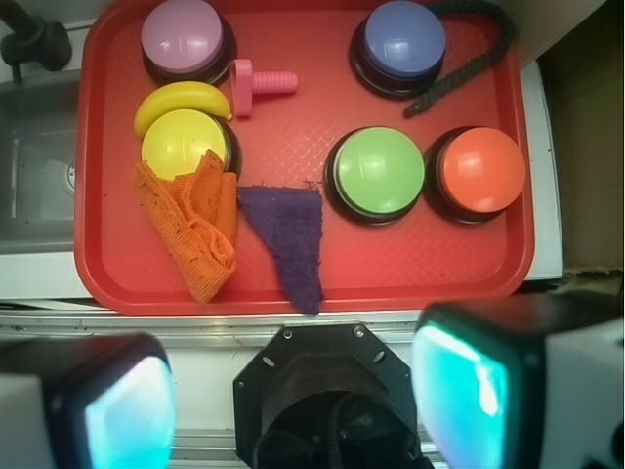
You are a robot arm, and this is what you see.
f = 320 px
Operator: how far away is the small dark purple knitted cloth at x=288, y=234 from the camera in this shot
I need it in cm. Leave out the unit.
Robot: 27.4
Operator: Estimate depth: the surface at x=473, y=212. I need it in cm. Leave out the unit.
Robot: 26.2
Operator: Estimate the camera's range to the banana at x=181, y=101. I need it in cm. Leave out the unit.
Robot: 26.4
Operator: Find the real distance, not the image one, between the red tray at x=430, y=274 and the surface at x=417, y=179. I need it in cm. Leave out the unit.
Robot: 9.0
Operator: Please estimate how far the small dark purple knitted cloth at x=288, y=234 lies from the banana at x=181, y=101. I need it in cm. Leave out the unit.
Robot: 14.3
